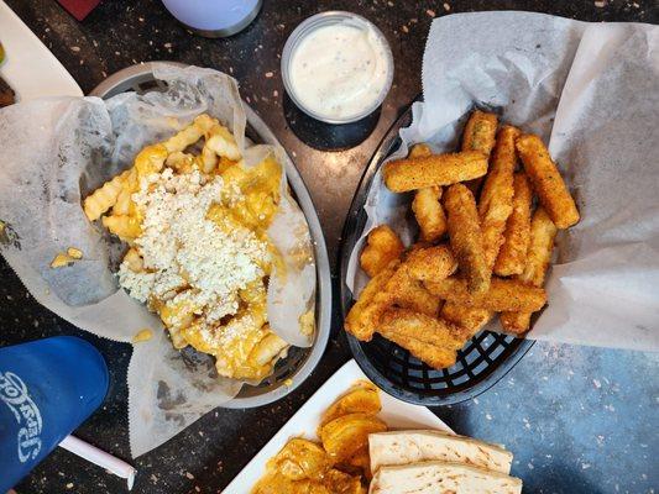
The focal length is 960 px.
Question: What's the z-distance of the black plastic basket at (395,357) from the camera?
1: 0.651 m
2: 1.035 m
Answer: 1

Question: Calculate the distance from the oval metal basket at (301,193) to the paper food liner at (584,146).
1: 0.772 m
2: 0.374 m
3: 0.181 m
4: 1.595 m
Answer: 3

Question: Compute the depth of the oval metal basket at (301,193) in camera coordinates.
1: 0.618 m
2: 0.334 m
Answer: 1

Question: I need the actual distance from pixel (434,413) to the black plastic basket at (395,357), not the on-screen one.
1: 0.104 m
2: 0.056 m
Answer: 2

Question: Depth of the paper food liner at (584,146) from the viewer?
1: 1.187 m
2: 0.603 m
Answer: 2

